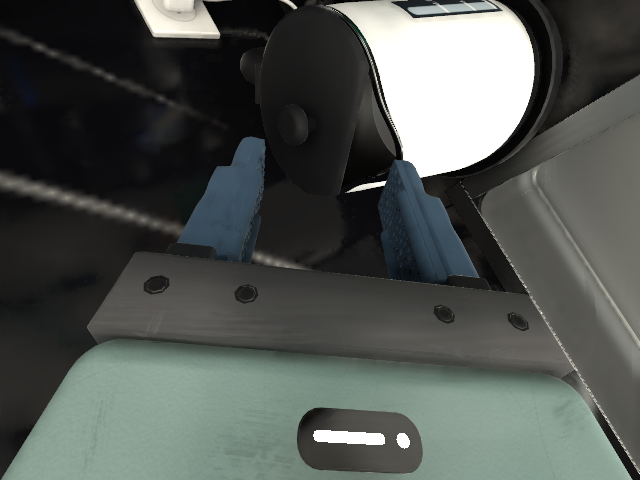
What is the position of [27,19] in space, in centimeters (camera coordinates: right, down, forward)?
(-28.5, -21.5, 29.3)

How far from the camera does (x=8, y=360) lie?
20.7 cm

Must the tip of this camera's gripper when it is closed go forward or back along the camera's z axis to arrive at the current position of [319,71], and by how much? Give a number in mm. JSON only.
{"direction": "forward", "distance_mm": 26}

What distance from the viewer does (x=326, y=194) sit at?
0.716ft

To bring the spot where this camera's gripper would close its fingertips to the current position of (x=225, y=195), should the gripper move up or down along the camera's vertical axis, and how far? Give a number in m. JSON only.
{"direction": "down", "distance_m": 0.018}

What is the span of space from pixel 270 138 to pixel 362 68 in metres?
0.104

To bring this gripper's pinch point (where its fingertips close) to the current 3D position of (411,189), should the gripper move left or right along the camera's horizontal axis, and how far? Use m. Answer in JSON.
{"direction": "right", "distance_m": 0.035}

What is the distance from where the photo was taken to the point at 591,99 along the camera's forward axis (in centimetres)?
25.3

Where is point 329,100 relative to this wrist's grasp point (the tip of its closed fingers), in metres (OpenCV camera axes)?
(0.003, -0.050, 0.028)

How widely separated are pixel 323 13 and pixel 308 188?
0.107 m

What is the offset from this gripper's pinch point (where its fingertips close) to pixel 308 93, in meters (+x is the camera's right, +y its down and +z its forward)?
(-0.010, -0.059, 0.037)

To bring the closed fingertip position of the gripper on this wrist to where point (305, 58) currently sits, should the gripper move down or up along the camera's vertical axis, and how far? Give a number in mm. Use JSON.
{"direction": "up", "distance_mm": 77}

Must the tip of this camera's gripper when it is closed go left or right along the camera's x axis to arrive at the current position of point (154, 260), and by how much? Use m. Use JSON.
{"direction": "left", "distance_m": 0.039}

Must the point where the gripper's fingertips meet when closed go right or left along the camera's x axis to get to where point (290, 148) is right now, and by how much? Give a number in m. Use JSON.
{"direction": "left", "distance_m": 0.025}

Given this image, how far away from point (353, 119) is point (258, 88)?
10.3cm

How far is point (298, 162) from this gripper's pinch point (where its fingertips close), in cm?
7.9

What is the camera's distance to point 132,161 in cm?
29.2

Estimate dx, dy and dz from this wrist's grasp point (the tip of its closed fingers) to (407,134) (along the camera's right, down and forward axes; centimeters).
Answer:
(4.9, -3.0, 2.9)

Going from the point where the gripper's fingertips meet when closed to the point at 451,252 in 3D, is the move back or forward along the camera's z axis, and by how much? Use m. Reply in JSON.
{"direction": "back", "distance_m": 0.053}

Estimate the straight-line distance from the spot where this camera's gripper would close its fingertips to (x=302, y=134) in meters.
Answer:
0.047
